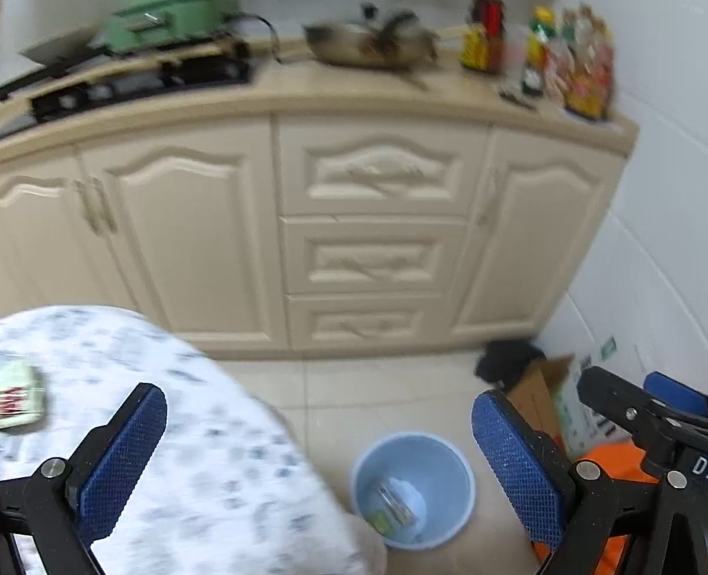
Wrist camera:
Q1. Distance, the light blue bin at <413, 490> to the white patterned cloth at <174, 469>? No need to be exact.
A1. About 75 cm.

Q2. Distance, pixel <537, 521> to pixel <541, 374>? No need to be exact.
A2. About 92 cm.

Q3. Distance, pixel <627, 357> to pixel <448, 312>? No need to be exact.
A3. About 55 cm.

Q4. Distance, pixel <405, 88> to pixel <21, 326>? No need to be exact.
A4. About 78 cm.

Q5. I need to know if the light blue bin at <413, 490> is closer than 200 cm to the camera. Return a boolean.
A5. True

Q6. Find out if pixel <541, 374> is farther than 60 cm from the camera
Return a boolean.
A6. True

